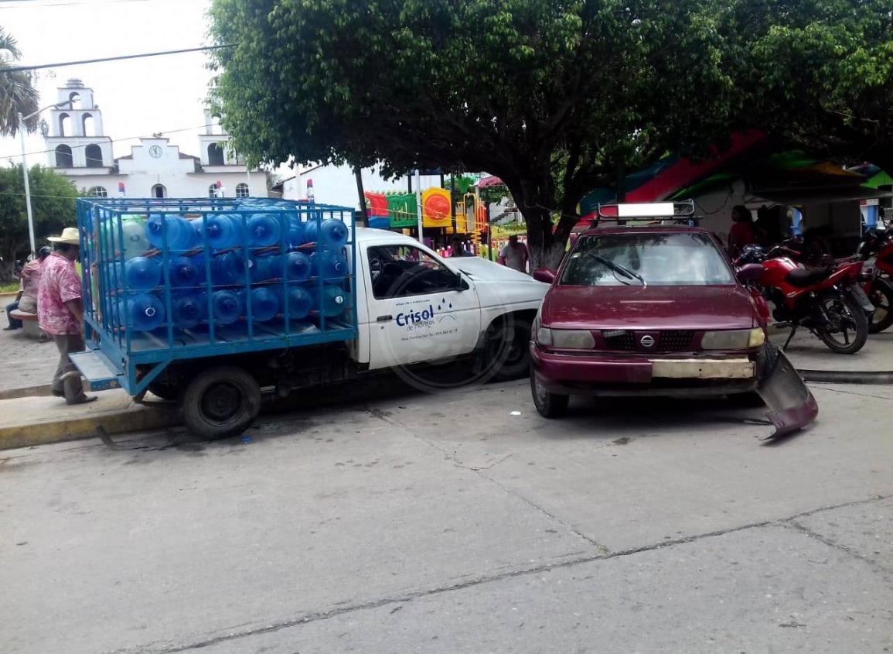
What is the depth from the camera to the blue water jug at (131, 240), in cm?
651.6
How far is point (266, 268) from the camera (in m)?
6.914
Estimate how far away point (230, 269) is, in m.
6.746
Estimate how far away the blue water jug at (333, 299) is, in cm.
731.6
